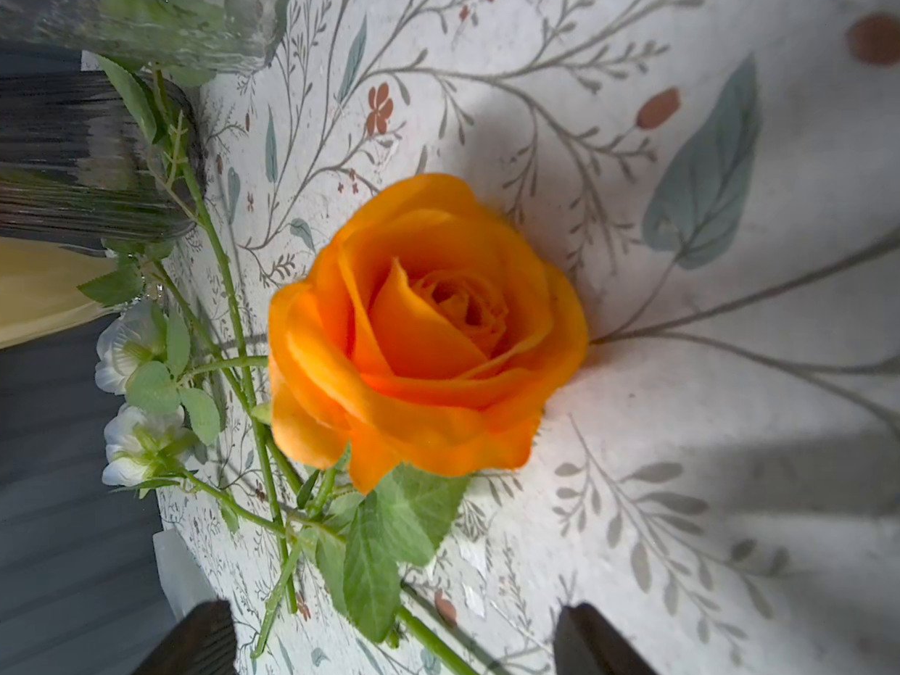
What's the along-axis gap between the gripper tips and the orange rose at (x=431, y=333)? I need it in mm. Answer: around 27 millimetres
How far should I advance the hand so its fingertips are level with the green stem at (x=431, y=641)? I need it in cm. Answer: around 5 centimetres
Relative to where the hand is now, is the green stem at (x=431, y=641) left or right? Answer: right
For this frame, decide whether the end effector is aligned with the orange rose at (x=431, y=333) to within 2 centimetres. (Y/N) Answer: N
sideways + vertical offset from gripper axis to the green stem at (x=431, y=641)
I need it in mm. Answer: 11 millimetres to the right; 82 millimetres down
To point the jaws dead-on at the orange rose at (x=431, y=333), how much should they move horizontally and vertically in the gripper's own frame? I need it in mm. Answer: 6 millimetres to the right; 47 millimetres up
